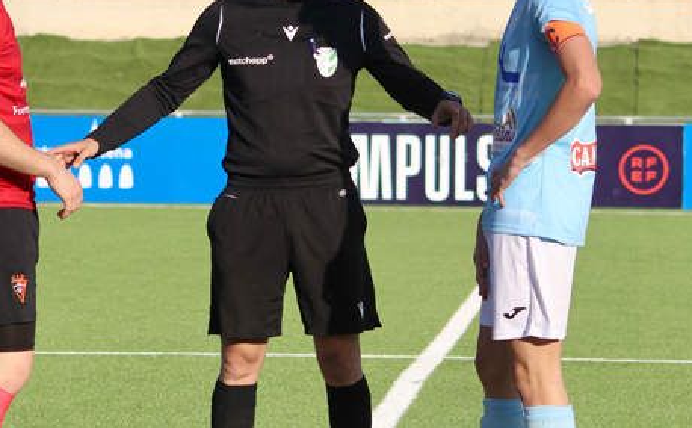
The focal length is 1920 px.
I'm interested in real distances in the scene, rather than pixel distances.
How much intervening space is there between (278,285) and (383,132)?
1781 cm

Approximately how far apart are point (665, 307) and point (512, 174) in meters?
8.59

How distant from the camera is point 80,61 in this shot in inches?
1264

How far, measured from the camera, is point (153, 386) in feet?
32.0

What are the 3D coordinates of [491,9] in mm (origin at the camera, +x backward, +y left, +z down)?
(-32542, -2451, -3437)

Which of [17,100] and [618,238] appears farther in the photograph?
[618,238]

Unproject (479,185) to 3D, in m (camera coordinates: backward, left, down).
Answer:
(-24.04, -1.66, -0.36)

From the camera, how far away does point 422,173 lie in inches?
955

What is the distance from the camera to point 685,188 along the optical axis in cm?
2439

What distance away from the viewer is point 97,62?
32.1 meters

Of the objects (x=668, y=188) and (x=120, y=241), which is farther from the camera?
(x=668, y=188)

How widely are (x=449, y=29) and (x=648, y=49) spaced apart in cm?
333

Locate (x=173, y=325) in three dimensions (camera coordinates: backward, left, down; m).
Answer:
(-12.37, 1.12, 0.72)

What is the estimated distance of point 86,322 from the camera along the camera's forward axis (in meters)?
12.5

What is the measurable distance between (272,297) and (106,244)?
12659 millimetres

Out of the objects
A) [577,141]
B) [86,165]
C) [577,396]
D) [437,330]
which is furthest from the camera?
[86,165]

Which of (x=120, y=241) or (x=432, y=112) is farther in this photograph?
(x=120, y=241)

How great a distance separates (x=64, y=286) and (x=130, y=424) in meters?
6.31

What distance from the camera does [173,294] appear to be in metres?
14.3

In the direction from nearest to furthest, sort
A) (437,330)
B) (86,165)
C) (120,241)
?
(437,330), (120,241), (86,165)

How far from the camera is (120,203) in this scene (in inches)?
973

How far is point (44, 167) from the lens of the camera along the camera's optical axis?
568 centimetres

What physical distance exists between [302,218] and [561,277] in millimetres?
1057
